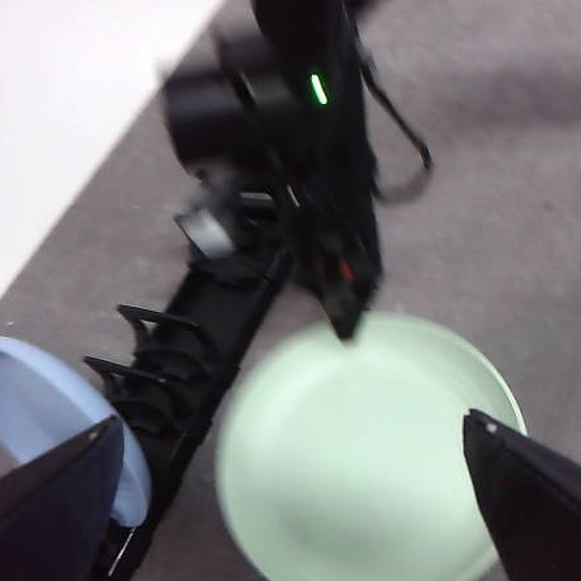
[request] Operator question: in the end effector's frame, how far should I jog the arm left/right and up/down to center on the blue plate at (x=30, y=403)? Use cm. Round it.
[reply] left 23 centimetres / down 18 centimetres
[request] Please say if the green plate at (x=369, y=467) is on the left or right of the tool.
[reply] right
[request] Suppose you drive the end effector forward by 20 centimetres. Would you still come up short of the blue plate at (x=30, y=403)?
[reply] yep
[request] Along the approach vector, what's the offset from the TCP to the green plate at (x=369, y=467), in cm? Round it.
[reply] 22 centimetres
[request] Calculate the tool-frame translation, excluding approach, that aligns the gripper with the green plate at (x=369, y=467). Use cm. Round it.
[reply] right 5 centimetres / down 16 centimetres
